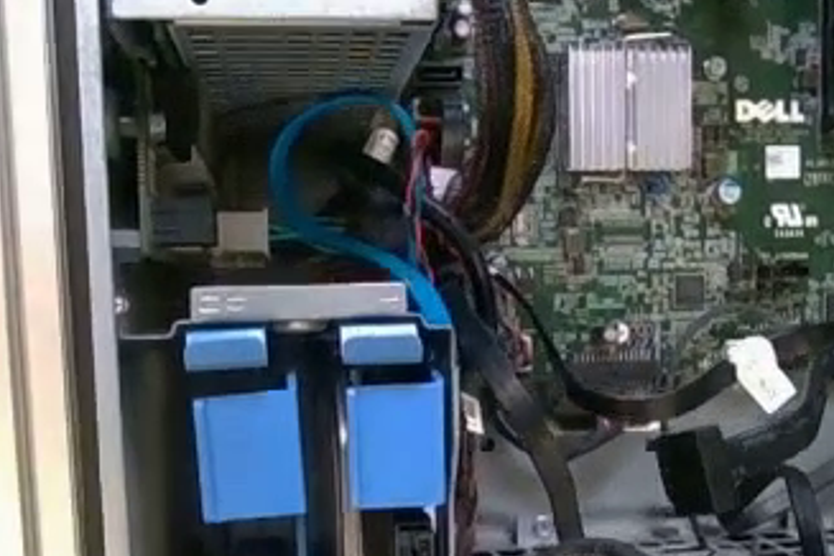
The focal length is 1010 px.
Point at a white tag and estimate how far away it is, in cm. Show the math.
Position in the image: (751, 353)
Endpoints: (742, 340), (779, 407)
Apparent size = sqrt((779 - 742)^2 + (407 - 340)^2) = 77 px
Actual size: about 1.9 cm
Distance = focal length * actual size / apparent size = 1010 * 1.9 / 77 = 24.9 cm
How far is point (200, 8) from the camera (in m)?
0.189
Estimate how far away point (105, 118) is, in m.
0.192
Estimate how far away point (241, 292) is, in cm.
20.4
